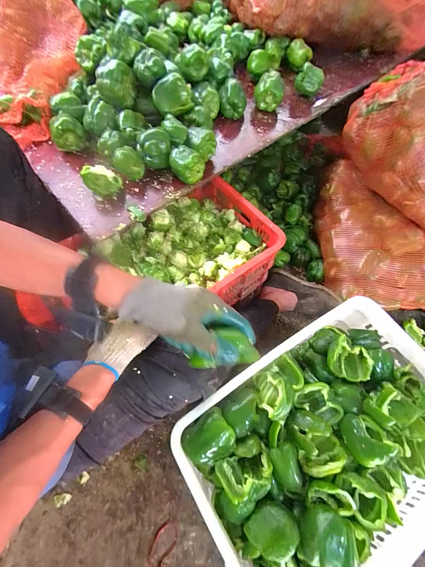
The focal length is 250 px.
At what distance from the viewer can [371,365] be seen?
1.726 feet

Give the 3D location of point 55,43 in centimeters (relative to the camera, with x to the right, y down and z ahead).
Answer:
(-42.7, -64.9, 71.7)

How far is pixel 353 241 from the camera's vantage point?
783 mm

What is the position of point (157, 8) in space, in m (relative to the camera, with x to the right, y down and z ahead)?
(-0.173, -0.859, 0.832)

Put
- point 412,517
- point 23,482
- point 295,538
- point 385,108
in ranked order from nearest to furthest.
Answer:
point 23,482, point 295,538, point 412,517, point 385,108

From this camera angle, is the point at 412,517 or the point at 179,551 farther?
the point at 179,551

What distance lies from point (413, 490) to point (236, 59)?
1.183 metres

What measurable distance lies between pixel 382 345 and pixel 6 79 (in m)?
1.110

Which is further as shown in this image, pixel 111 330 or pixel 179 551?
pixel 179 551

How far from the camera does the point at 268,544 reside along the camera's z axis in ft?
1.171

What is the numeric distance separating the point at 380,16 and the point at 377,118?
2.041 feet

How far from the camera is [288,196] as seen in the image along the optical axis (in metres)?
0.953

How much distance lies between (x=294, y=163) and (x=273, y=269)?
53.7 cm

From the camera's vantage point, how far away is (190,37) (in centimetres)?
88.7

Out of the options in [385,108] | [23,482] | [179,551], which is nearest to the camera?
[23,482]

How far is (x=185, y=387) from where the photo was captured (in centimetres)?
42.3

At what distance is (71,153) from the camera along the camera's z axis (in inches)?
25.78

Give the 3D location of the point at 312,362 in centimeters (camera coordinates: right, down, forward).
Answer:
(22.1, 17.7, 55.8)

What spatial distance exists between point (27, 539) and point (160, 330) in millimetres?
709

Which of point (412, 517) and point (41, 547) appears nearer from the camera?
point (412, 517)

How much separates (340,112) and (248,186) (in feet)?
1.883

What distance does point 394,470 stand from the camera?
0.442m

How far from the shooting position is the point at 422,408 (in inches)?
18.45
